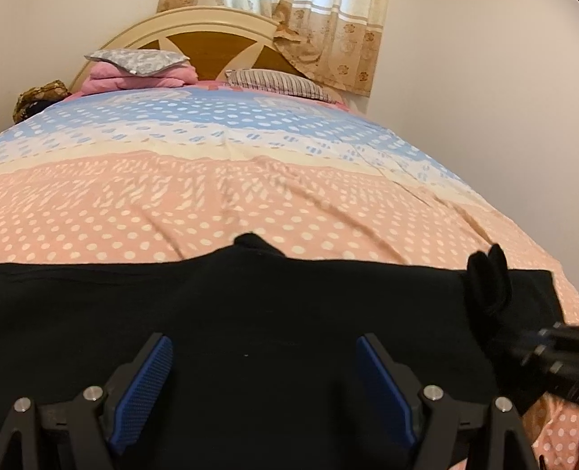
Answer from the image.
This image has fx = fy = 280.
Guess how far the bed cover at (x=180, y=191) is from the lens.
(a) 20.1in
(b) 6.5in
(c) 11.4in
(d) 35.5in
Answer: (c)
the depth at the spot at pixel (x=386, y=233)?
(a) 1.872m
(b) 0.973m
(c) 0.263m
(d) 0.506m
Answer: (c)
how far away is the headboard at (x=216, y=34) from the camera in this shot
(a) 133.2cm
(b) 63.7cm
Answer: (a)
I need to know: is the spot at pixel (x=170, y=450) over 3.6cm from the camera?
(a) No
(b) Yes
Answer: (b)
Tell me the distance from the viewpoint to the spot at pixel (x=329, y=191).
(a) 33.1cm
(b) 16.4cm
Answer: (a)
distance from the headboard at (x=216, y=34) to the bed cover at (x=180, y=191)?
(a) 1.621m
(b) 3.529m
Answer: (a)
